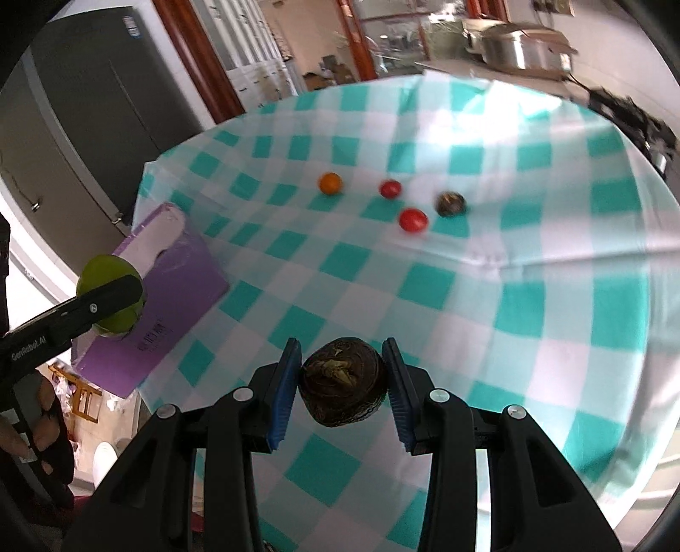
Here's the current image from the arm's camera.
[request] camera distance: point (222, 166) less than point (454, 164)? True or false?
[reply] False.
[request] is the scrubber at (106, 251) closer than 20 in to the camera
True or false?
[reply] I don't see any scrubber in this image.
[request] If you measured straight from point (140, 365) to the orange fruit at (330, 184) with a ruler, what would you get?
[reply] Somewhere around 17.1 in.
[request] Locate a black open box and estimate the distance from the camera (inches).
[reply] This photo doesn't show any black open box.
[request] What's the camera's distance to the dark brown fruit at (343, 382)?
[reply] 3.7 in.
[request] How far is the box at (170, 289) from me, looking through this camera?
[reply] 11.7 in from the camera.
